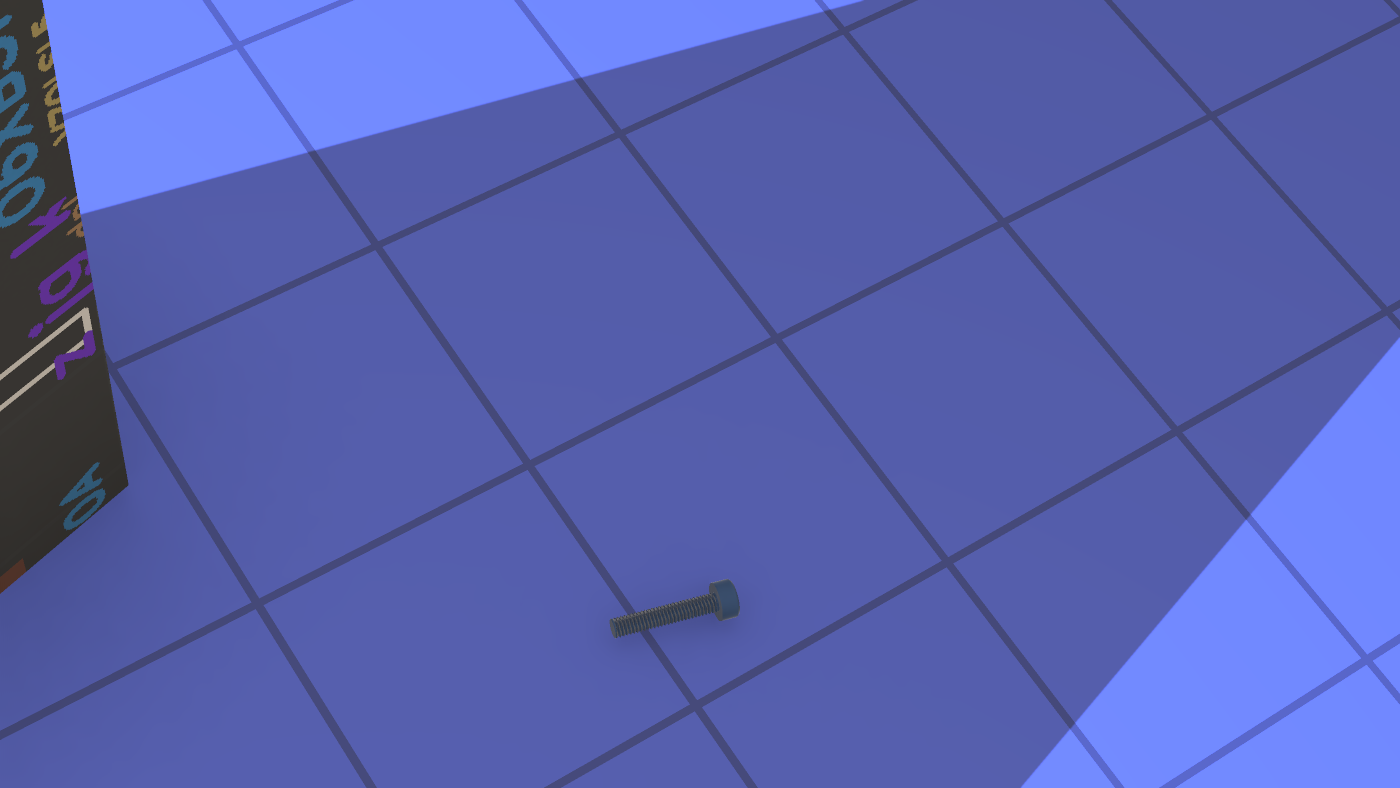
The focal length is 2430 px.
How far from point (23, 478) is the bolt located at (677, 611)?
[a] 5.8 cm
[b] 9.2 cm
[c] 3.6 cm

b

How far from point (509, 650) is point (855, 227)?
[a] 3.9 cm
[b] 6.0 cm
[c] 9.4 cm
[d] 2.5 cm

c

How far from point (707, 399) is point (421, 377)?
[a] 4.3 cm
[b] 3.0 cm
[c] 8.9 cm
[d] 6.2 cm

a

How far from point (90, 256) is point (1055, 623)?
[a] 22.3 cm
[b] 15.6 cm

b

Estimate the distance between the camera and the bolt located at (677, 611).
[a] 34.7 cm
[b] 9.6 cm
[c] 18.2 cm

a

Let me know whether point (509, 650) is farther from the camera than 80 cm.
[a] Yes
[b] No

b

